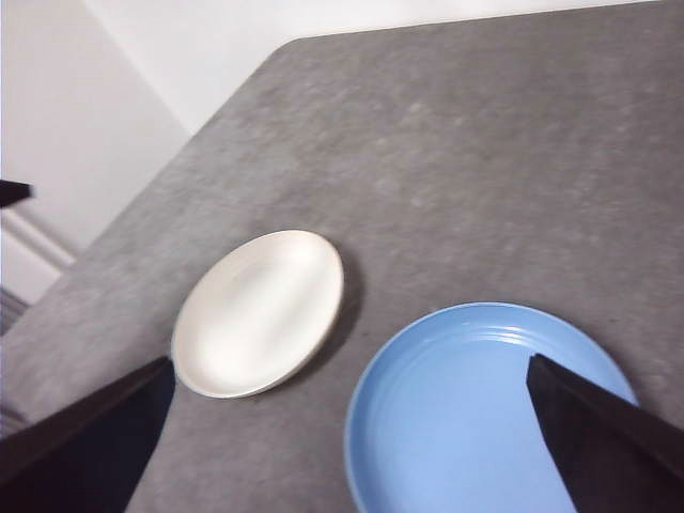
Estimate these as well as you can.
* **the blue plate @ (442, 437) left/right from fingers (mm):** 68 right
* **forward gap from the jaw tips along the gripper's pointing direction to the blue plate @ (442, 437) (mm):** 179
* **the white plate @ (260, 312) left/right of gripper:** left
* **the white plate @ (260, 312) forward separation from the jaw tips along the gripper's pointing direction (mm):** 358
